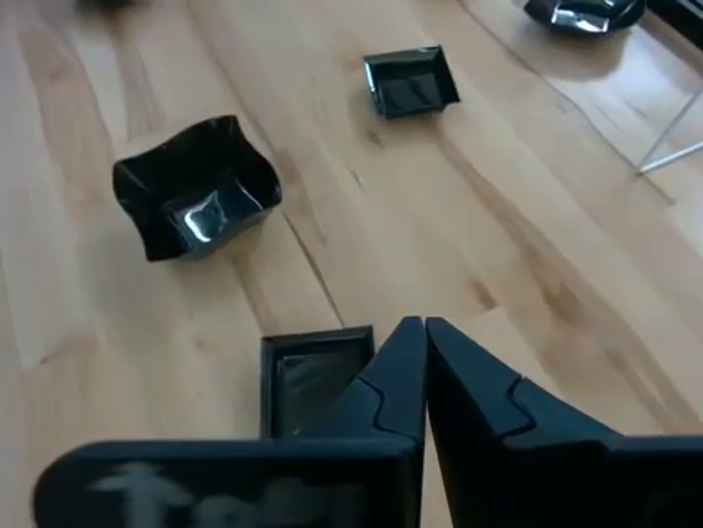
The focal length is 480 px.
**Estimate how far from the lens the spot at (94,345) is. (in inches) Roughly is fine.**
12 inches

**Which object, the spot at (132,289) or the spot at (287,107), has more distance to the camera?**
the spot at (287,107)

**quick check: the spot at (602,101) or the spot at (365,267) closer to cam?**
the spot at (365,267)

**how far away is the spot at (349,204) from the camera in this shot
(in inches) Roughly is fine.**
13 inches

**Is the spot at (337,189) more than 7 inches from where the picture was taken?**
yes

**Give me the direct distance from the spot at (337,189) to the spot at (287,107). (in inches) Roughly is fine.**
3 inches

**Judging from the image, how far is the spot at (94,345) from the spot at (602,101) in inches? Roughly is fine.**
15 inches

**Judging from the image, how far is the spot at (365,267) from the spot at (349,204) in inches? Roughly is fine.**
2 inches

